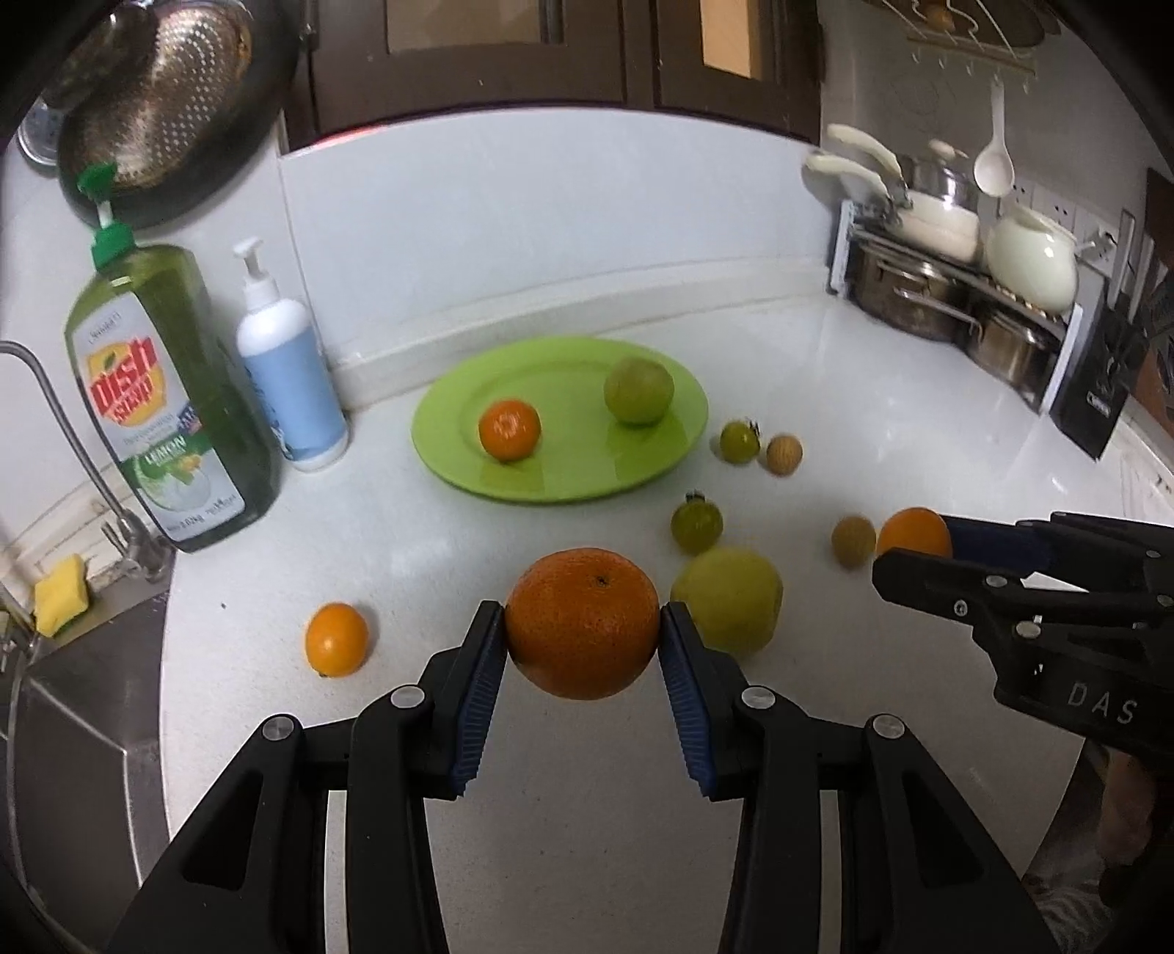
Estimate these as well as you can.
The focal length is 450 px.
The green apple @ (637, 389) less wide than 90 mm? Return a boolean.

true

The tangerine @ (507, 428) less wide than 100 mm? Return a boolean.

true

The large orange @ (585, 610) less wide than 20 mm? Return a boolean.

false

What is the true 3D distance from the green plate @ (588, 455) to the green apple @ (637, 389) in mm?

57 mm

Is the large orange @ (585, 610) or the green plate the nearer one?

the large orange

